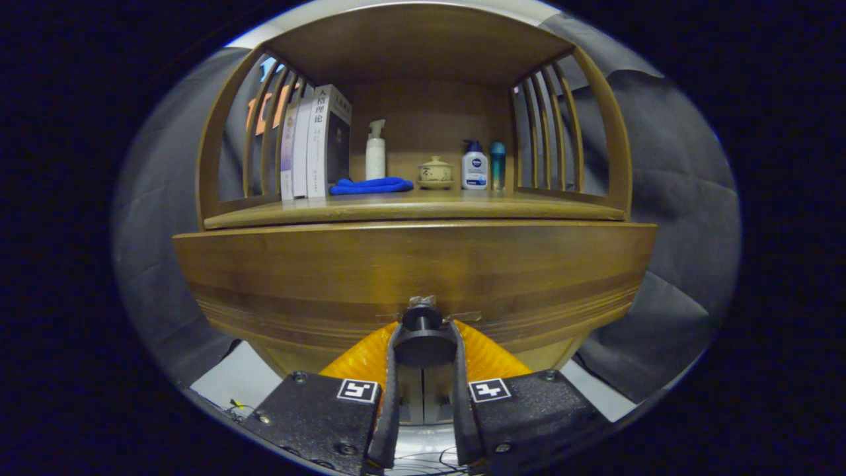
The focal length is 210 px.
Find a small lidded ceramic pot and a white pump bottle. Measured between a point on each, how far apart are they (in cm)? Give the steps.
Small lidded ceramic pot: at (435, 172), depth ≈ 41.0 cm
White pump bottle: at (474, 166), depth ≈ 44.2 cm
Gap in the image plane ≈ 9.2 cm
Depth gap = 44.2 − 41.0 = 3.2 cm
Total distance = √(gap in the image plane² + depth gap²) = √(9.2² + 3.2²) = 9.7 cm
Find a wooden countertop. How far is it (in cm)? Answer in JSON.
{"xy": [410, 208], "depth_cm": 13.2}
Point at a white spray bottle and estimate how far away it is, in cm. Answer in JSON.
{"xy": [375, 151], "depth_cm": 40.8}
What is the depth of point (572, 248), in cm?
14.2
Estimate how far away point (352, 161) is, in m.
0.46
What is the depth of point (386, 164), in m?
0.48
